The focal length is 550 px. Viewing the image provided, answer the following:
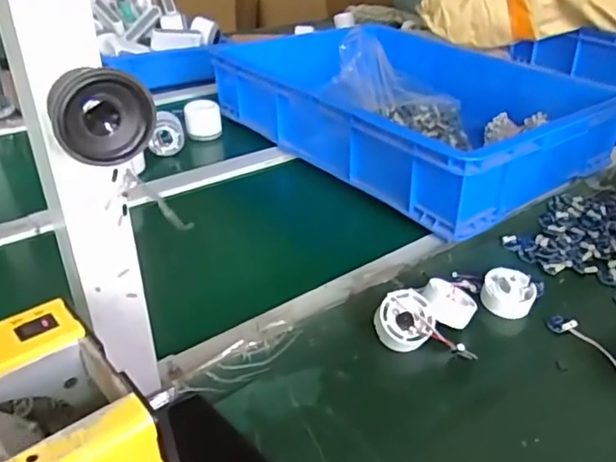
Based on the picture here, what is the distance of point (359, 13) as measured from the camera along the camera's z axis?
1643 millimetres

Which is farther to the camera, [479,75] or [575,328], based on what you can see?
[479,75]

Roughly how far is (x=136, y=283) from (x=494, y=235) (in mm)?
454

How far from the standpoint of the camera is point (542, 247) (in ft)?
2.15

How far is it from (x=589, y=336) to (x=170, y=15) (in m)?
1.06

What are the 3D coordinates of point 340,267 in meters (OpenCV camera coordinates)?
(0.046, 0.051, 0.759)

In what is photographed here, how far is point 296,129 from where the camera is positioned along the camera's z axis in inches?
34.08

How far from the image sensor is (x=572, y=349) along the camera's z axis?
0.52 metres

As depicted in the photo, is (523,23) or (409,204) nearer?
(409,204)

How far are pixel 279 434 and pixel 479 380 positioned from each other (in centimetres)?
19.1

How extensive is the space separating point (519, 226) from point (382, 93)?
0.34 metres

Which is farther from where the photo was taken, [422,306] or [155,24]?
[155,24]

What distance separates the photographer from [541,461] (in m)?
0.42

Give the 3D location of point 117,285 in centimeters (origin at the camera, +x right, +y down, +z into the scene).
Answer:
(-13.4, 3.9, 40.3)

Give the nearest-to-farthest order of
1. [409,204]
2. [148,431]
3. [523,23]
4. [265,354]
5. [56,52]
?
1. [148,431]
2. [56,52]
3. [265,354]
4. [409,204]
5. [523,23]

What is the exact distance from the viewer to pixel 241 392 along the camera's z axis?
0.48 meters

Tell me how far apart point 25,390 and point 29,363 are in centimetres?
1.6

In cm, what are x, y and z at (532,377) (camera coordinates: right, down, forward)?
(21.0, 13.7, 49.4)

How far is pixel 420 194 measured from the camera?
68.5 cm

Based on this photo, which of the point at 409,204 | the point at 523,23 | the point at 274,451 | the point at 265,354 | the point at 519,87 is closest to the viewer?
the point at 274,451

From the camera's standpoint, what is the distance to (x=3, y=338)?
0.33m

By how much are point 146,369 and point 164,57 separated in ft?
2.74

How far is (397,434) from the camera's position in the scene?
0.45m
